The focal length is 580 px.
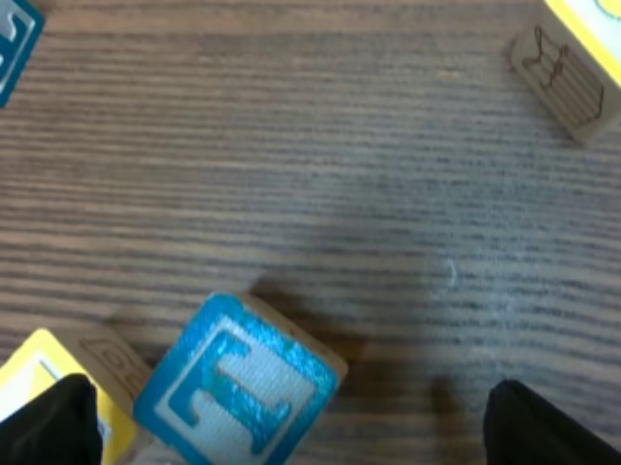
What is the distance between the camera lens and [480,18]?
141 millimetres

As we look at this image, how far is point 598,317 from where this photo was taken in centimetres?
12.7

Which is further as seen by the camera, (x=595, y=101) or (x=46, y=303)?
(x=46, y=303)

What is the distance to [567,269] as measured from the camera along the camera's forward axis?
12.9cm

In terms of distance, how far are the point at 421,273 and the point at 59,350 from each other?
0.078 meters

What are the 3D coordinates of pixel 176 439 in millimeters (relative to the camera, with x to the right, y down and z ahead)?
(-24, 37, 104)

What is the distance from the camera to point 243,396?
4.06 inches

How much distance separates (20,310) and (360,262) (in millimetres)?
85

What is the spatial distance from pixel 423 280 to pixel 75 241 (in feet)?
0.284

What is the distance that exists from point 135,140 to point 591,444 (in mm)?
120

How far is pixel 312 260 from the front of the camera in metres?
0.137

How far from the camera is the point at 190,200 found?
0.143 meters

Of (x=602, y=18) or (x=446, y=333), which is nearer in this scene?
(x=602, y=18)

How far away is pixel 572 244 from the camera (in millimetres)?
130

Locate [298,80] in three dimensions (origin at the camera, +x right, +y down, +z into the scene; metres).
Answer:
(-0.003, -0.039, 0.144)

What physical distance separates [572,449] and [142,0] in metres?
0.145

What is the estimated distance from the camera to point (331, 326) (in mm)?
134

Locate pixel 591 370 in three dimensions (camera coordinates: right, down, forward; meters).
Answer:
(0.061, 0.030, 0.126)

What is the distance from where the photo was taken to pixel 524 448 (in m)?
0.082

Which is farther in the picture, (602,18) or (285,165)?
(285,165)

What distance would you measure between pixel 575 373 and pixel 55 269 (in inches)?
4.91
